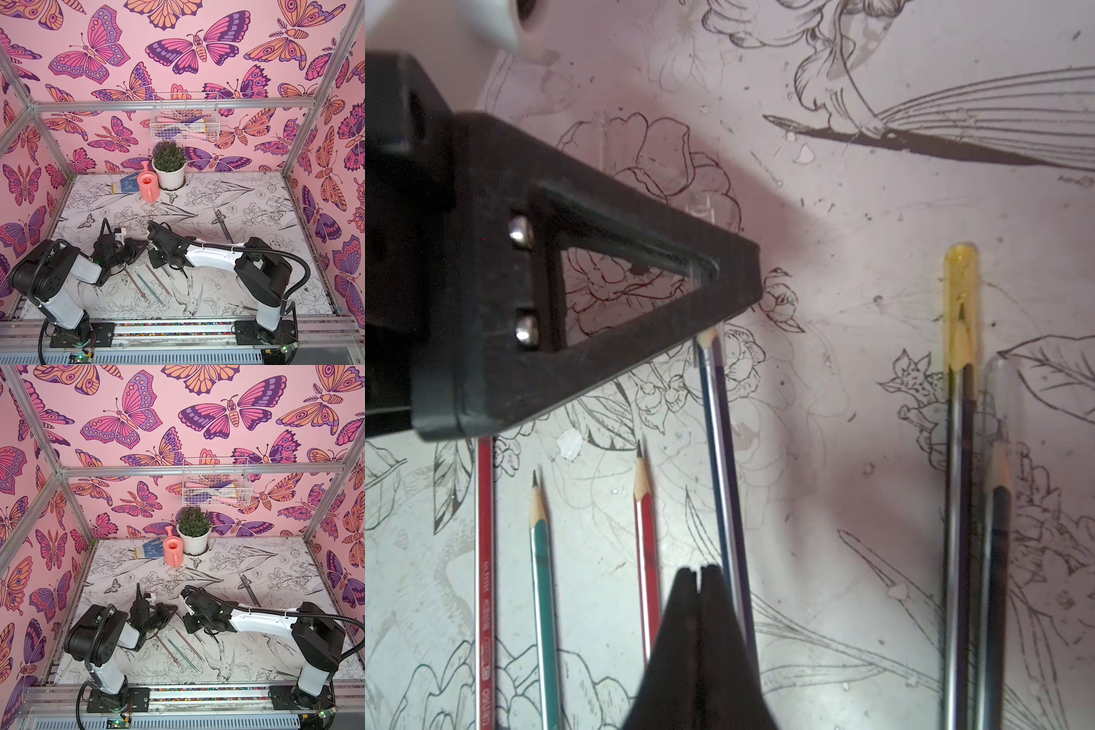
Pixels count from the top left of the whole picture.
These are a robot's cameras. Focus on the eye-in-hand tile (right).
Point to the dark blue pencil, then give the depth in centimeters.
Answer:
(719, 454), 14.1 centimeters

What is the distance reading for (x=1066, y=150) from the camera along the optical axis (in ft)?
0.47

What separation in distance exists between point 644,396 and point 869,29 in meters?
0.16

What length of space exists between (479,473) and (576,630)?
0.07 meters

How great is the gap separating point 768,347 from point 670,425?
0.155ft

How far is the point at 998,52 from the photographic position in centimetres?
15.1

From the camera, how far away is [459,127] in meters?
0.08

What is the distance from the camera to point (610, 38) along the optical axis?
0.606ft

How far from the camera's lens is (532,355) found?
86 millimetres

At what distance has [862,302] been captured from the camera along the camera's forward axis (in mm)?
152

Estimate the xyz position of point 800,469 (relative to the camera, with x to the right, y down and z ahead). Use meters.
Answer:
(0.025, 0.035, 0.150)

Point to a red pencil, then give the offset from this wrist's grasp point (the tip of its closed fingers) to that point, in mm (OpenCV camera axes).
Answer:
[483,569], offset (-96, 31, 70)

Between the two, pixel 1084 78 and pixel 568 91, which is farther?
pixel 568 91

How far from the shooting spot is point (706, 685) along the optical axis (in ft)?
0.21

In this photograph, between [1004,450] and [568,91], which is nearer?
[1004,450]

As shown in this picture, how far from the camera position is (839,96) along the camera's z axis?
0.528 ft

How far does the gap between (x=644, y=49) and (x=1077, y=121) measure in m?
0.17

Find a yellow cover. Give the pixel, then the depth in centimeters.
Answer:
[961, 297], 14.1 centimeters

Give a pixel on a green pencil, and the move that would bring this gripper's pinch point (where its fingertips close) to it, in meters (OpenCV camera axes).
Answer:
(544,569), offset (-0.068, 0.028, 0.066)

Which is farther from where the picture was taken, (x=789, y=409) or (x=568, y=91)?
(x=568, y=91)

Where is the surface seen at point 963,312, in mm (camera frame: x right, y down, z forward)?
(75, -16, 140)
